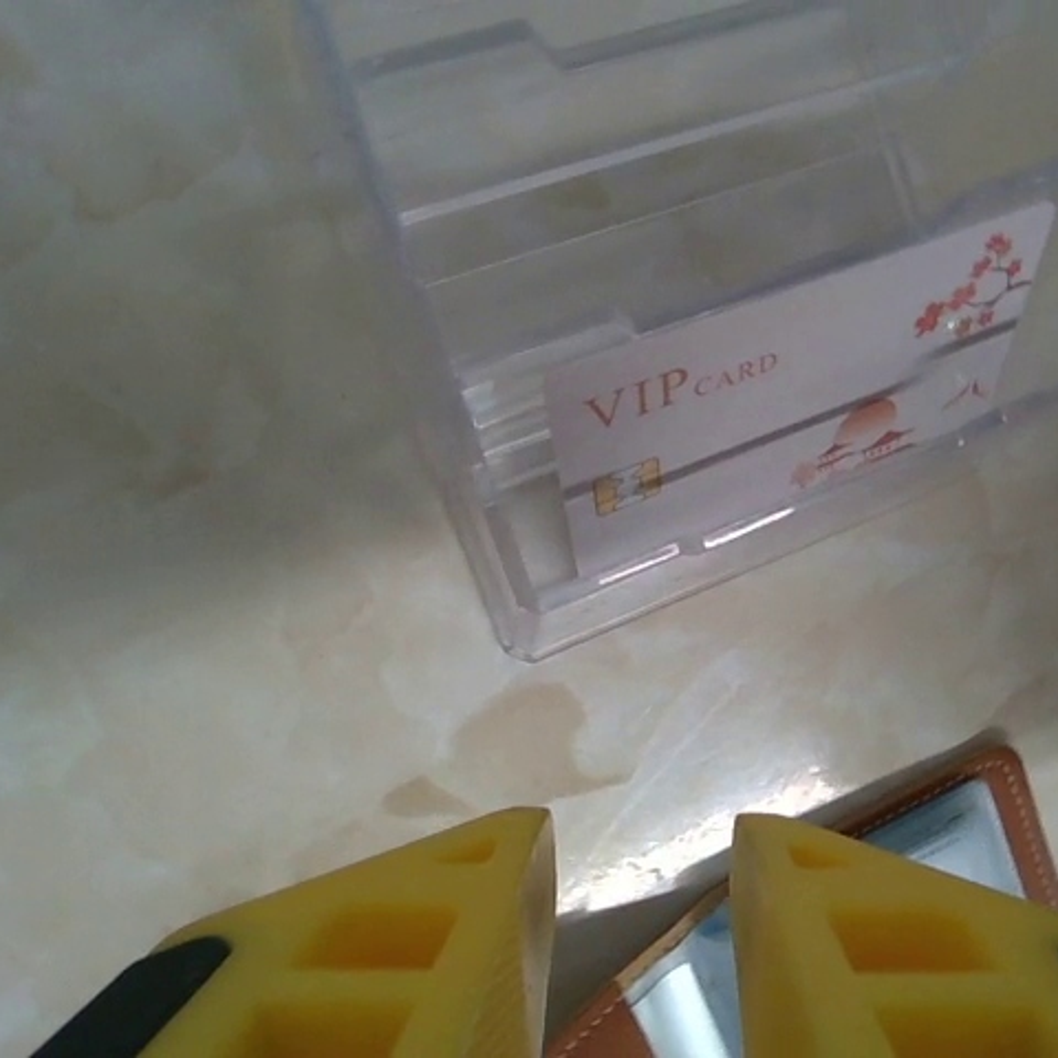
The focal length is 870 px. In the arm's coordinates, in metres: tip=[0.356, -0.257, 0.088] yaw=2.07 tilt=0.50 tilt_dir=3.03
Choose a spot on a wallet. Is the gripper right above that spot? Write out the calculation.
Wallet: pixel (964, 821)
Spot straight below the gripper: (528, 701)
Error right in the image ≈ 0.089 m
Error up in the image ≈ -0.028 m
Image right, in the arm's axes = (cos(yaw), sin(yaw)) = (cos(2.07), sin(2.07)) = (-0.479, 0.878)
Image up, in the arm's axes = (-sin(yaw), cos(yaw)) = (-0.878, -0.479)
Move = error right · image right + error up · image up = 0.089 · (-0.479, 0.878) + (-0.028) · (-0.878, -0.479) = (-0.018, 0.092) m
New position = tip + move = (0.356, -0.257) + (-0.018, 0.092) = (0.338, -0.165) m
Distance to move = √((-0.018)² + 0.092²) = 0.094 m
Lined up (within 0.02 m)? 0.094 ≥ 0.02, so no
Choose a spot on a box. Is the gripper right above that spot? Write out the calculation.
Box: pixel (748, 258)
Spot straight below the gripper: (528, 701)
Error right in the image ≈ 0.042 m
Error up in the image ≈ 0.084 m
Image right, in the arm's axes = (cos(yaw), sin(yaw)) = (cos(2.07), sin(2.07)) = (-0.479, 0.878)
Image up, in the arm's axes = (-sin(yaw), cos(yaw)) = (-0.878, -0.479)
Move = error right · image right + error up · image up = 0.042 · (-0.479, 0.878) + 0.084 · (-0.878, -0.479) = (-0.094, -0.003) m
New position = tip + move = (0.356, -0.257) + (-0.094, -0.003) = (0.262, -0.260) m
Distance to move = √((-0.094)² + (-0.003)²) = 0.094 m
Lined up (within 0.02 m)? 0.094 ≥ 0.02, so no
